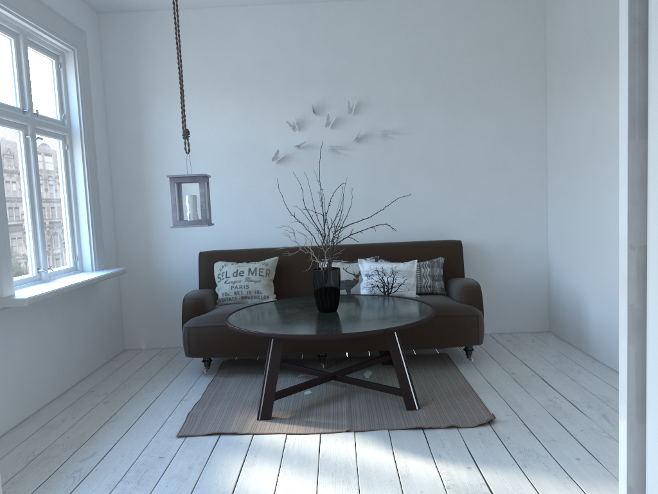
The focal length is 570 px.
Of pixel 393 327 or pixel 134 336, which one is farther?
pixel 134 336

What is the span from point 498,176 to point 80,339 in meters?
3.51

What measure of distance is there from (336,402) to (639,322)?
7.96 feet

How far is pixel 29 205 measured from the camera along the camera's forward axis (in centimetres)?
360

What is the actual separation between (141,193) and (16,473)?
105 inches

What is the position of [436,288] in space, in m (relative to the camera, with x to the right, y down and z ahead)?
(0.83, 0.24, 4.38)

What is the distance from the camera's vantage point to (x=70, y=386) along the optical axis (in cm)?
390

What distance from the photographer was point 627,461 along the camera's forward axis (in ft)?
3.73

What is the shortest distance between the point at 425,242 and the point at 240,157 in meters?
1.68

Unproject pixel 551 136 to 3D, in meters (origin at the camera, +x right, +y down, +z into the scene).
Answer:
(1.81, -0.98, 4.65)

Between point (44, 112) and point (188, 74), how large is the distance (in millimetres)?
1256

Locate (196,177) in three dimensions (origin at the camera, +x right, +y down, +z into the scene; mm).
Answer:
(-796, -479, 3434)

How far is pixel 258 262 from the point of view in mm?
4489

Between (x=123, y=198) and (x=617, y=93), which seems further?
(x=123, y=198)

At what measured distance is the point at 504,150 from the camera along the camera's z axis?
4748mm

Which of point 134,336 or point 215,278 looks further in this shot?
point 134,336

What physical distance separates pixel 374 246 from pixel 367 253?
3.3 inches

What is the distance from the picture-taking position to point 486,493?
7.43 ft

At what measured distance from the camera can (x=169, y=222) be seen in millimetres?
4821

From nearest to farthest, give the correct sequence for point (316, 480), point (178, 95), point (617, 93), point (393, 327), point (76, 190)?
point (316, 480) → point (393, 327) → point (617, 93) → point (76, 190) → point (178, 95)

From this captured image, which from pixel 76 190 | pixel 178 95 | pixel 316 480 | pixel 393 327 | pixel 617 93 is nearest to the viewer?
pixel 316 480

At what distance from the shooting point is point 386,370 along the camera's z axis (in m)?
3.95

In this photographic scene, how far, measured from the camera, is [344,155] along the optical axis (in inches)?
187
